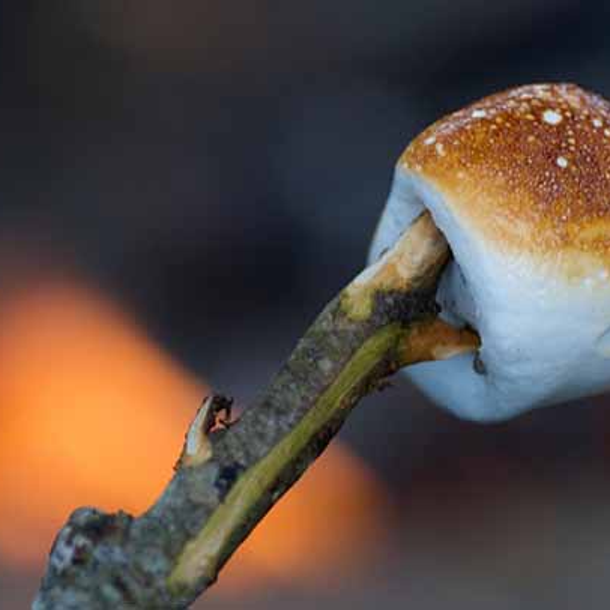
<question>Is pixel (529, 289) more distant from the camera than 250 mm? (Y/N)</question>
<answer>N</answer>
<question>How far are the toasted marshmallow at (553, 250) and the tree branch at (256, 443) from each other (millimetres)?</question>
<answer>roughly 31 mm</answer>
<question>Pixel (529, 289) and pixel (462, 200): distance (millimetres)?</question>
<answer>roughly 10 mm</answer>
<question>what depth is the tree branch at (256, 443) at
Give it in millimetres.</question>
<answer>roughly 131 mm</answer>
